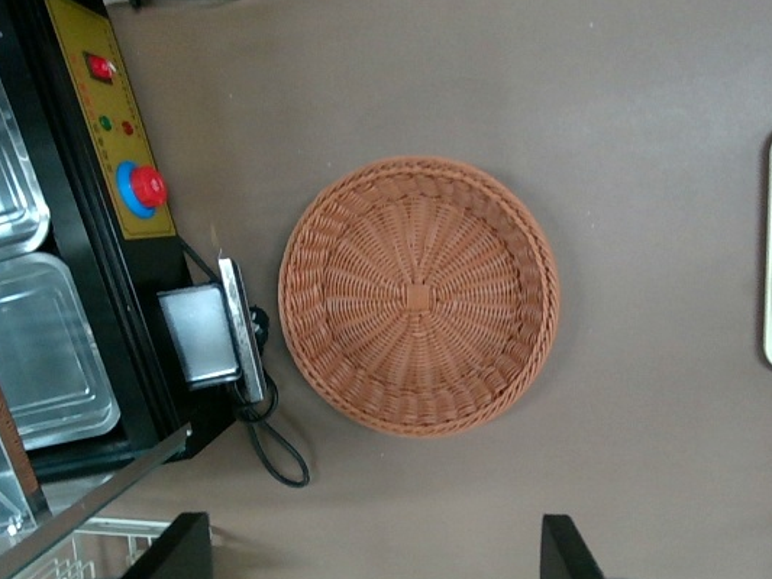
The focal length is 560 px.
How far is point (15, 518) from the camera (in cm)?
42.4
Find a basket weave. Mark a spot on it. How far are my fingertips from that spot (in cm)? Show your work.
Where the fingertips would meet: pixel (380, 521), depth: about 16.3 cm
Basket weave: pixel (420, 290), depth: about 61.4 cm
Ahead = object depth - fingertip depth = 61.4 - 16.3 = 45.1 cm
Right of the fingertips: about 1.0 cm
Down from the fingertips: about -10.9 cm
Total distance = sqrt(ahead^2 + right^2 + down^2) = sqrt(45.1^2 + 1.0^2 + (-10.9)^2) = 46.4 cm
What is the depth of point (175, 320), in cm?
60.1
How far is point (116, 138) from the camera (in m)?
0.555
